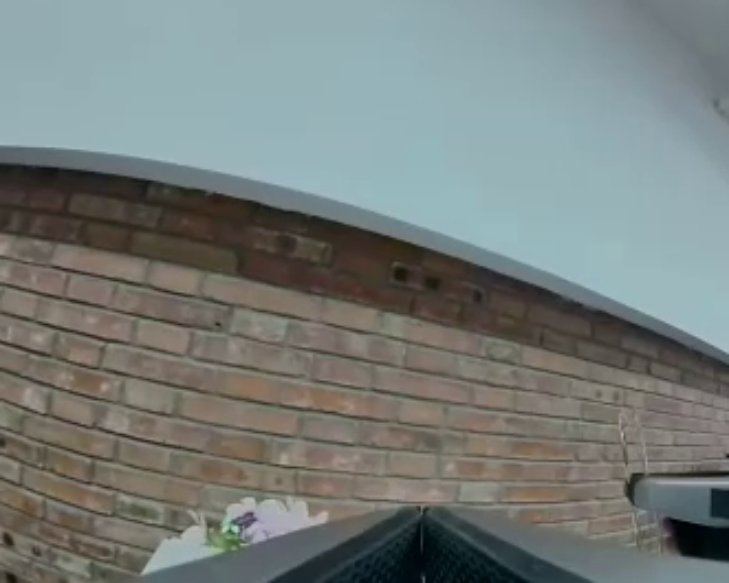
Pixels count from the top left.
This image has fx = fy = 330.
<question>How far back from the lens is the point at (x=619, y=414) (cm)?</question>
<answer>76.7 cm.</answer>
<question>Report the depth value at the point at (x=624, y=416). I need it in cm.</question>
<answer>76.9 cm.</answer>
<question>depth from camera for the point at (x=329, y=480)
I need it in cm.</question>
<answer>60.0 cm.</answer>
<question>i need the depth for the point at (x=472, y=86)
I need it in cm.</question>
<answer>68.4 cm.</answer>
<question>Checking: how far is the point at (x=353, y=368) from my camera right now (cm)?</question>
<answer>65.8 cm.</answer>
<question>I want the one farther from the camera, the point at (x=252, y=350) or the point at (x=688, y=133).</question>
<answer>The point at (x=688, y=133).</answer>
